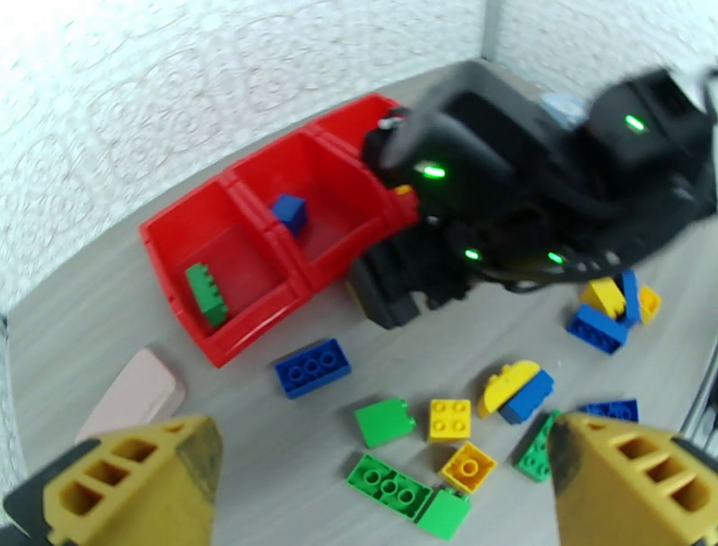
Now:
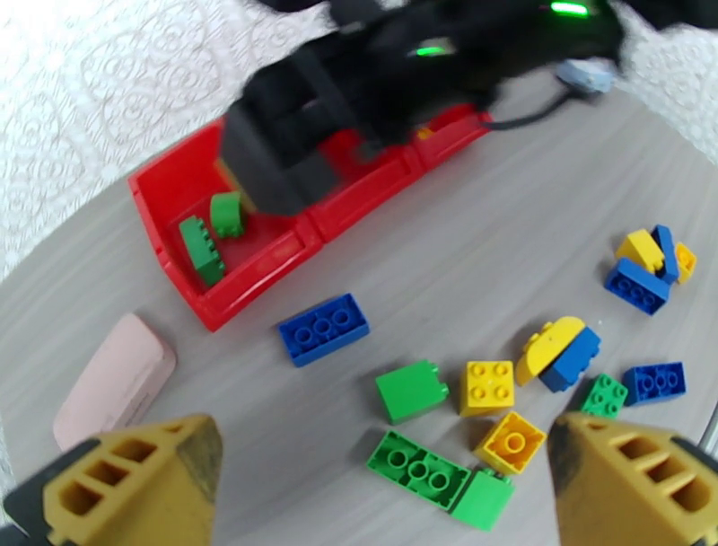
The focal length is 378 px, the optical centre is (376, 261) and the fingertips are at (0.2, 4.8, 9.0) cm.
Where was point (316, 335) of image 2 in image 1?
[306, 373]
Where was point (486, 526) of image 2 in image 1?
[447, 536]
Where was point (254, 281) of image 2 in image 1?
[254, 326]
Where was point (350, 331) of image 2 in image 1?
[335, 371]
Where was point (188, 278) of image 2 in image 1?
[196, 323]
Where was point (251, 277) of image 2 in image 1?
[251, 322]
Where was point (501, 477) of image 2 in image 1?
[460, 495]
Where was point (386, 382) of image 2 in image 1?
[363, 414]
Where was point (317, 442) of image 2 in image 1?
[305, 461]
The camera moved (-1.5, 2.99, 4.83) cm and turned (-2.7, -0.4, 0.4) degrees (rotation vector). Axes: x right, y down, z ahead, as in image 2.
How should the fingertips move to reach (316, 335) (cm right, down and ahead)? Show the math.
In image 1: (306, 373)
Lens distortion: small, but the point shifts too little to triangulate reliably
Depth ≈ 28.1 cm
Right of the camera ≈ -4.6 cm
Down from the camera ≈ 5.6 cm
Offset = (right, down, depth) − fingertips = (-4.6, 5.6, 28.1) − (0.2, 4.8, 9.0) = (-4.8, 0.8, 19.1) cm
Between the fingers? no
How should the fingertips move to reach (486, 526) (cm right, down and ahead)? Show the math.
In image 1: (447, 536)
Lens distortion: too large to triangulate
Depth ≈ 19.5 cm
Right of the camera ≈ 7.4 cm
Down from the camera ≈ 17.9 cm
Offset = (right, down, depth) − fingertips = (7.4, 17.9, 19.5) − (0.2, 4.8, 9.0) = (7.2, 13.1, 10.5) cm
Between the fingers? no
